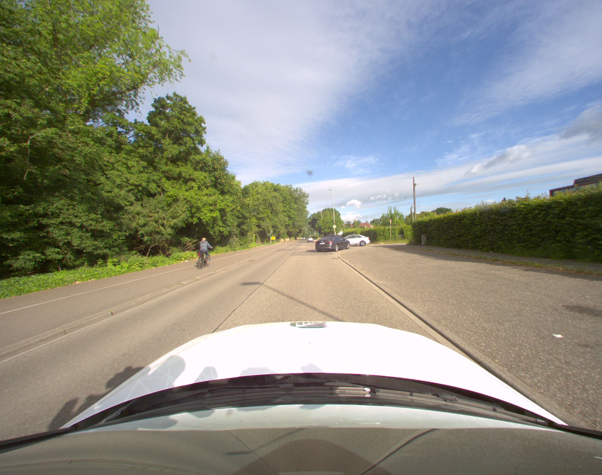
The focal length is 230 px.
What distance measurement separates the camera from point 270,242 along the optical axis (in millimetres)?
50476

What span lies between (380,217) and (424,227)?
23.3m

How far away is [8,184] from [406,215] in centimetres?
4479

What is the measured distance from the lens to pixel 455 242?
45.3ft

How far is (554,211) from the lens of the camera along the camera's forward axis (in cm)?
797

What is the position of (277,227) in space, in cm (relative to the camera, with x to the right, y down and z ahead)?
(-658, -198, 5414)

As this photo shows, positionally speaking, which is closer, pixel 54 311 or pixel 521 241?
pixel 54 311

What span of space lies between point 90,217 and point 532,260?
17.5m

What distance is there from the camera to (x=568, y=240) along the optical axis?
775 cm

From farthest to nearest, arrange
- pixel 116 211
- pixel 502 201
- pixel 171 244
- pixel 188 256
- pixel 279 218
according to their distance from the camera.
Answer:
1. pixel 279 218
2. pixel 171 244
3. pixel 188 256
4. pixel 116 211
5. pixel 502 201

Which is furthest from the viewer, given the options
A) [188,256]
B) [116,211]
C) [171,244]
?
[171,244]

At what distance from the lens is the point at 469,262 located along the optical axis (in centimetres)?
907

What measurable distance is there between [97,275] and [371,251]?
15.8 meters

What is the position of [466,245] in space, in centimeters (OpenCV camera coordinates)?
(923, 53, 1287)

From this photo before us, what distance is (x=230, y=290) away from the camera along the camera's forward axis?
6851mm

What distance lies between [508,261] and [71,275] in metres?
17.1

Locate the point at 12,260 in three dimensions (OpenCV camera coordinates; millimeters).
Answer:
(-12007, 983, 9230)

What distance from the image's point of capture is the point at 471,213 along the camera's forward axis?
1227cm

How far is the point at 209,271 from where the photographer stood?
37.5 feet

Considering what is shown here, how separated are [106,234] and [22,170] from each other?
12.1ft

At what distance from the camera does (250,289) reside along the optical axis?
6.82m

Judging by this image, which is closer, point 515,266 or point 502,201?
point 515,266

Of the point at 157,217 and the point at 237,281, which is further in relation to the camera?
the point at 157,217
